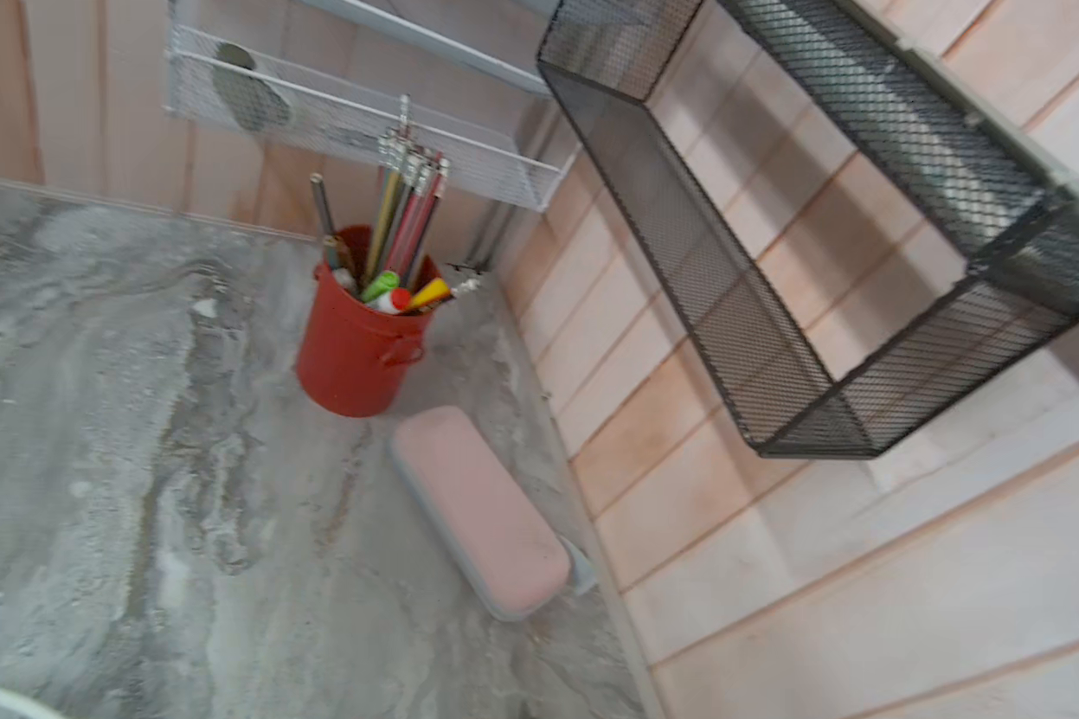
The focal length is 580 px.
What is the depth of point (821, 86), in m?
0.261
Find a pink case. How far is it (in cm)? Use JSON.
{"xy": [502, 538], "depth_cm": 44.0}
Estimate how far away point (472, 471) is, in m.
0.463
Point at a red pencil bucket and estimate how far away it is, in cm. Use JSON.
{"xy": [363, 348], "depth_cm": 43.5}
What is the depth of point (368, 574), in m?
0.419
